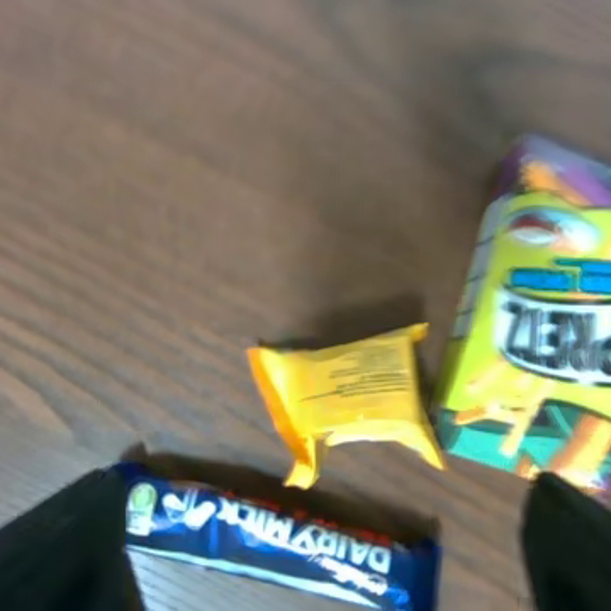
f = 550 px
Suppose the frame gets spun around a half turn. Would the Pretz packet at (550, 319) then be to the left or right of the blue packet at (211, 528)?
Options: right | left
left
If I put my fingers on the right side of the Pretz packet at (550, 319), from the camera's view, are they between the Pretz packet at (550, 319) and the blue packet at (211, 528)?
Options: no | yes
no
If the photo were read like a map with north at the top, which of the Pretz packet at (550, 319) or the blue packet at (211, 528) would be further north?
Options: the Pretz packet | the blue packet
the Pretz packet
